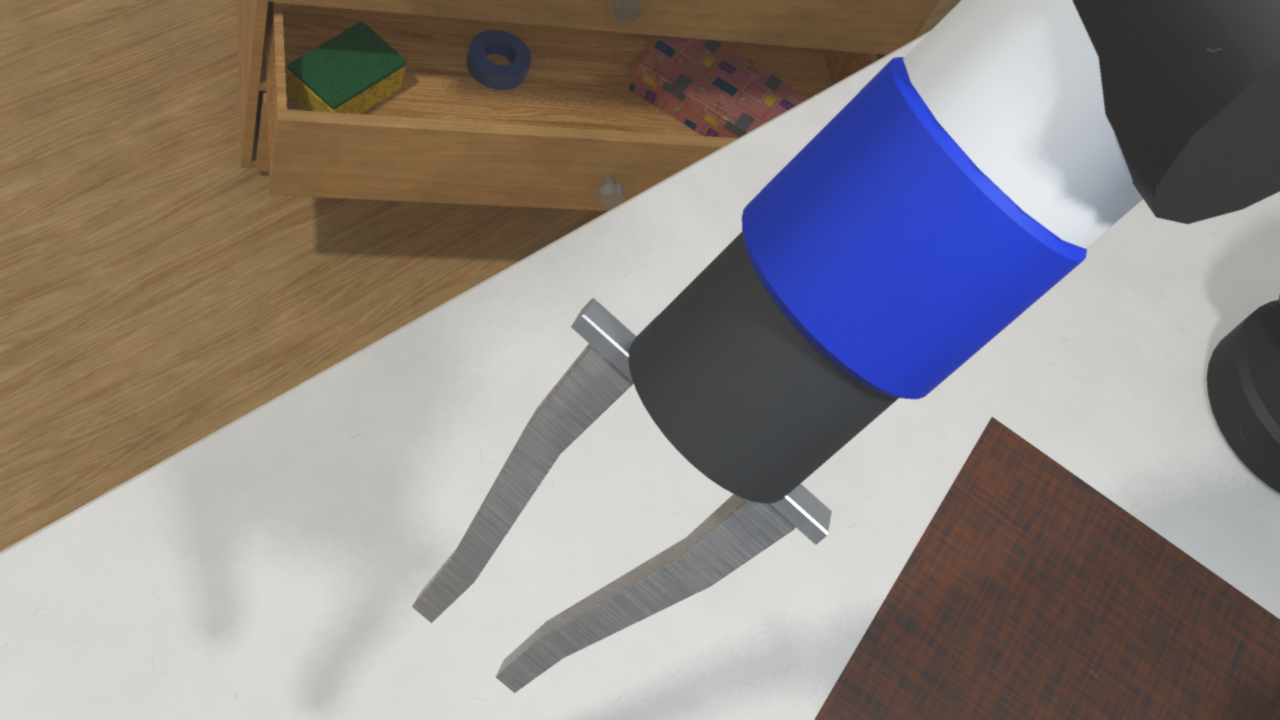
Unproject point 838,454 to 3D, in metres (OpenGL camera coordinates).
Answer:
(0.097, -0.046, -0.731)

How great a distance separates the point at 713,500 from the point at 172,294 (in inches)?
34.88

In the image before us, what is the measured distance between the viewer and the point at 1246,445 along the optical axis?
79.1 cm

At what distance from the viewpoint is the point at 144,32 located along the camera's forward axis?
158.2cm

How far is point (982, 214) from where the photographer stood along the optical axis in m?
0.37

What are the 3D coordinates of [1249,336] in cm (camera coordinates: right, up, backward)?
(32.6, 1.3, -80.3)

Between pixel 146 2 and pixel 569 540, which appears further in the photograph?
pixel 146 2

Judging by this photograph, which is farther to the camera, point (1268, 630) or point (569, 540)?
point (1268, 630)

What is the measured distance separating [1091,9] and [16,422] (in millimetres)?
1184

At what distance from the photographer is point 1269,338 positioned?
806 mm

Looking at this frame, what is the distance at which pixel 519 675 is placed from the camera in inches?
19.43

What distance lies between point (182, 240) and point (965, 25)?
121.4cm

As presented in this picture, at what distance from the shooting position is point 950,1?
197.7 centimetres

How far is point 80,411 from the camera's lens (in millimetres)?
1345

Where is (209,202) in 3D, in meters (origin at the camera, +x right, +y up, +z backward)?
(-0.429, 0.157, -1.496)

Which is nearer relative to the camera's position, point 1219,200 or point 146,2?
point 1219,200

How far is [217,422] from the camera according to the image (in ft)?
4.52

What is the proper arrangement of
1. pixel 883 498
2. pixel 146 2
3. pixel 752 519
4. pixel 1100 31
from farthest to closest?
pixel 146 2 > pixel 883 498 > pixel 752 519 > pixel 1100 31

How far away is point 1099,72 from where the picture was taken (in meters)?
0.35

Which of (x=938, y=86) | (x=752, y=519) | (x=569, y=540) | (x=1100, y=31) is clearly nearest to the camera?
(x=1100, y=31)

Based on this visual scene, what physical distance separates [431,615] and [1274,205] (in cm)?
65.0

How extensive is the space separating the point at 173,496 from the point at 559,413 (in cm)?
25.0

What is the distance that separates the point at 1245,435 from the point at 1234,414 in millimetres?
12
